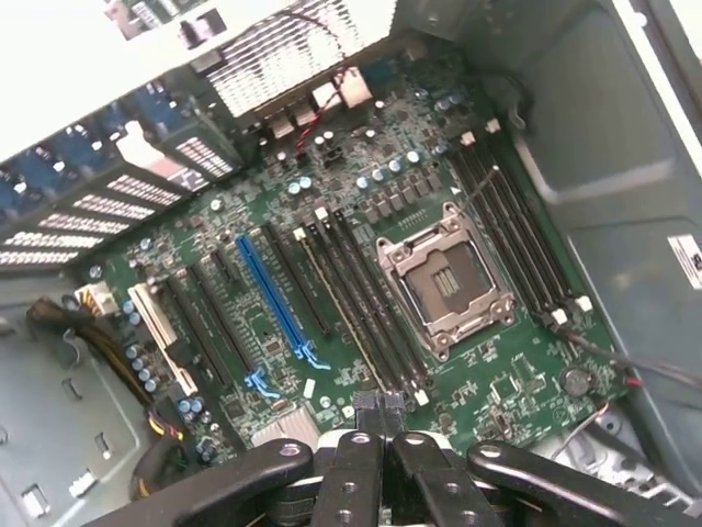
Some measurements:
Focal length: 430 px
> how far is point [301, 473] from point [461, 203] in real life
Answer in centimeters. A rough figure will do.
approximately 26cm
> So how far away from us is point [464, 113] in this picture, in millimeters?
approximately 318mm
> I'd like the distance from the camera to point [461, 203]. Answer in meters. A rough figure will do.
approximately 0.32m
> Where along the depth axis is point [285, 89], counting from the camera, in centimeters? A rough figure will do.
approximately 27cm
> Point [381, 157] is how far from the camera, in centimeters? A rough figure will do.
approximately 32cm
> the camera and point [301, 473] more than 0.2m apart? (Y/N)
N
